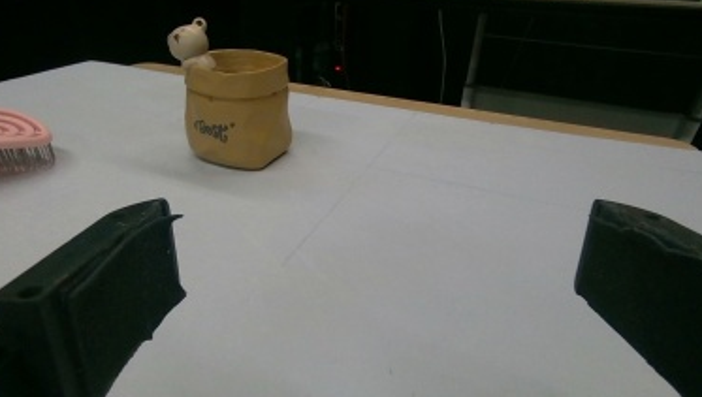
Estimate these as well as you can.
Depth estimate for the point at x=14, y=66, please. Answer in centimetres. 111.5 cm
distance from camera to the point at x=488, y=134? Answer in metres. 0.400 m
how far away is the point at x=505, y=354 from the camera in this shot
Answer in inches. 7.1 in
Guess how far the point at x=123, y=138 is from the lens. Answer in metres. 0.367 m
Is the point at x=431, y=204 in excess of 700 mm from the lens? no
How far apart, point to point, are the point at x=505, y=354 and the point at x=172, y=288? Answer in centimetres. 14.9 cm
